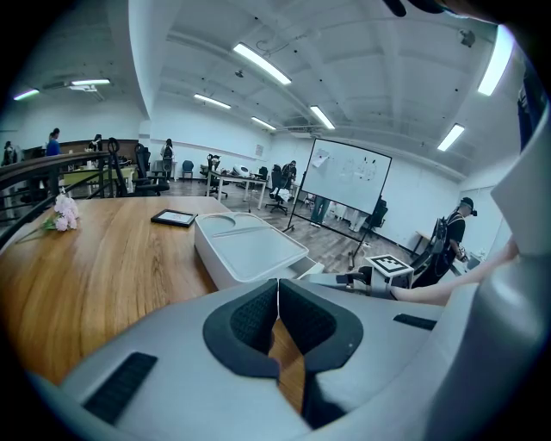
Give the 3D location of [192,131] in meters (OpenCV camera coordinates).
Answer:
(-3.316, -3.508, 4.095)

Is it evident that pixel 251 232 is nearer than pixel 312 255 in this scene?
Yes

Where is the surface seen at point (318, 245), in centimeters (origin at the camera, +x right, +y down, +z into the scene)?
(82.2, 50.8, 237.5)

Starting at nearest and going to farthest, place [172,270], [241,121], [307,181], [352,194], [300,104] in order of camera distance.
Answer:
[172,270], [352,194], [307,181], [300,104], [241,121]

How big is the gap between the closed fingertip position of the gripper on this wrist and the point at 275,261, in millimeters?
142

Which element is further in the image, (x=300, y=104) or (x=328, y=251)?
(x=300, y=104)

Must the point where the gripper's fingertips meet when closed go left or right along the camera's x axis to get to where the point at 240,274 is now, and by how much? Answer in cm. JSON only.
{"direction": "left", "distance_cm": 6.3}

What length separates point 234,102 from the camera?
12.360ft

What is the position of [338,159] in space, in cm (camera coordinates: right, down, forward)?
(103.4, -95.5, 187.3)

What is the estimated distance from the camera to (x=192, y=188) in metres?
3.995

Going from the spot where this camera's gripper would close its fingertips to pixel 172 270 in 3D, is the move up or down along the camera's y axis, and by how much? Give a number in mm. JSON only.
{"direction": "down", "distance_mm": 68}

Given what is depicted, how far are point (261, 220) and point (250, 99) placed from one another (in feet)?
19.140

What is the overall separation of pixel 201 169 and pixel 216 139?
1466 mm

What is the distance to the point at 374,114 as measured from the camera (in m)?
2.851

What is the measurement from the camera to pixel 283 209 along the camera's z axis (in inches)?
145.46

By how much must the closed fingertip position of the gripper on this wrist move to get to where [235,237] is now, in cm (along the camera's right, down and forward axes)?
(-10.1, -0.9, 18.5)

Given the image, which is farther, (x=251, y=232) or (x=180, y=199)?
(x=180, y=199)

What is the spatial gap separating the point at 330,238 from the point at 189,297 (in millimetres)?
3014

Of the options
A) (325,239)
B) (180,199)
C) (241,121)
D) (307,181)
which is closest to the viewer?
(180,199)

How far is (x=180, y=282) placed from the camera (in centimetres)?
22.2

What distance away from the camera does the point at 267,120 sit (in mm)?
5104

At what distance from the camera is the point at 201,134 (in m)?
4.410

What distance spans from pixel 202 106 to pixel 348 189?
6.133 meters

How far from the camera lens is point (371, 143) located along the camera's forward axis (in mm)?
3633

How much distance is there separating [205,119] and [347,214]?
22.206ft

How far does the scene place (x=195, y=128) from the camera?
414.2 centimetres

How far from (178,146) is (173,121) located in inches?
40.16
